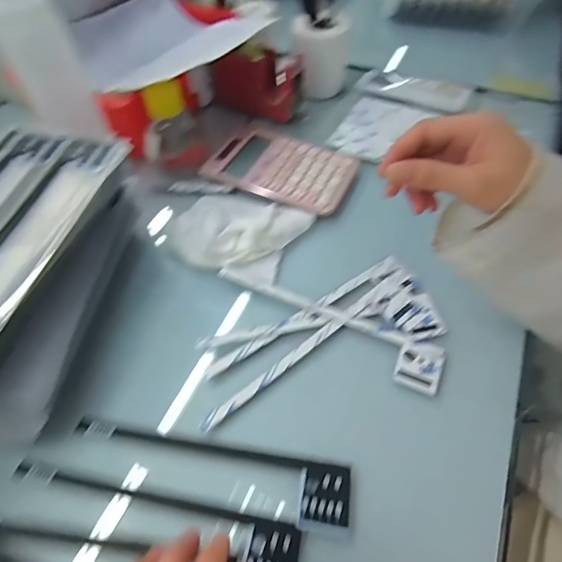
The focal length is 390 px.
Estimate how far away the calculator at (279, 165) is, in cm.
49.2
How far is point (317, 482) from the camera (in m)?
0.291
